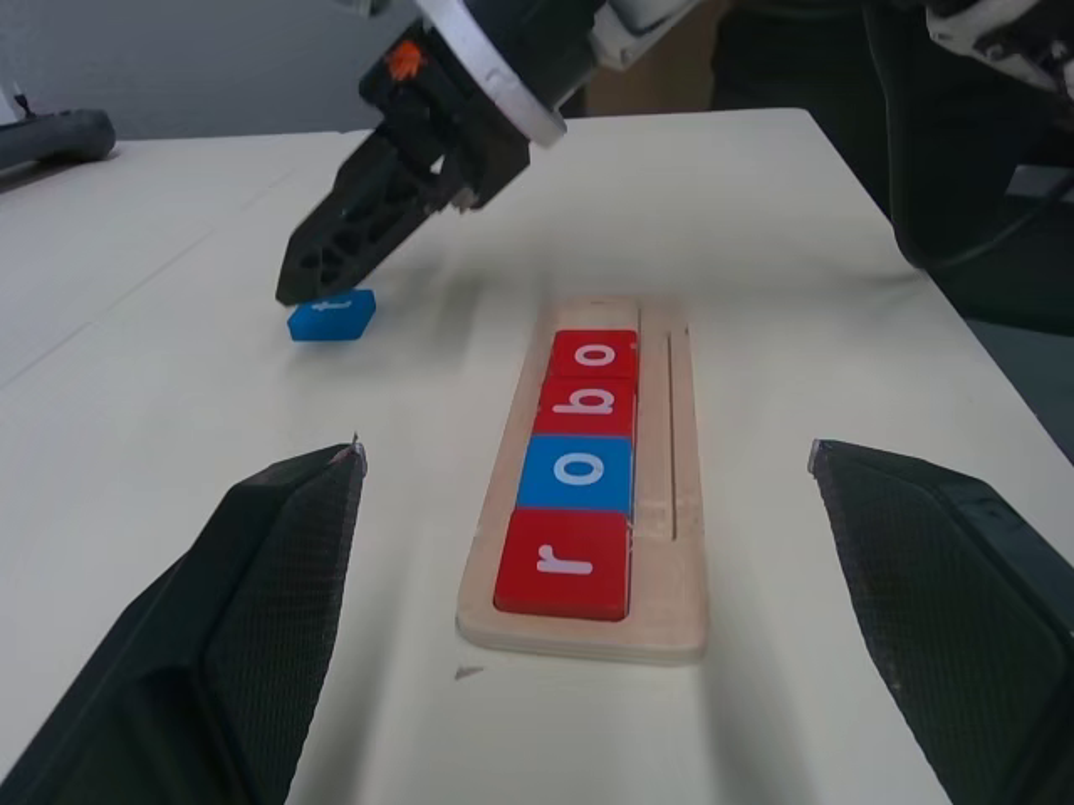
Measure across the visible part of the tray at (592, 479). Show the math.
True span ≈ 6.4 cm
Edge pixels: (490, 479), (698, 479)
Apparent span = 698 - 490 = 208 px
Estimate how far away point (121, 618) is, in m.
0.062
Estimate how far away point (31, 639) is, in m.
0.180
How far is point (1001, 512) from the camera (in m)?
0.072
